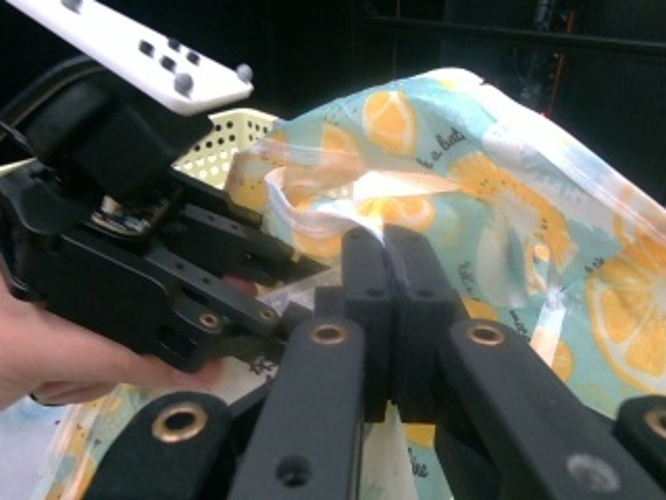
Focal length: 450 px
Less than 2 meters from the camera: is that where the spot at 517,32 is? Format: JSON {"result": true}
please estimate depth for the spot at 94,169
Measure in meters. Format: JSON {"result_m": 0.14}
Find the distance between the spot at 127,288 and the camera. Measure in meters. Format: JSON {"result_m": 0.13}
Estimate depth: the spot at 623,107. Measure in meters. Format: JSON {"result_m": 1.55}
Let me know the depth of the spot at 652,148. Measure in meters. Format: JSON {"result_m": 1.48}
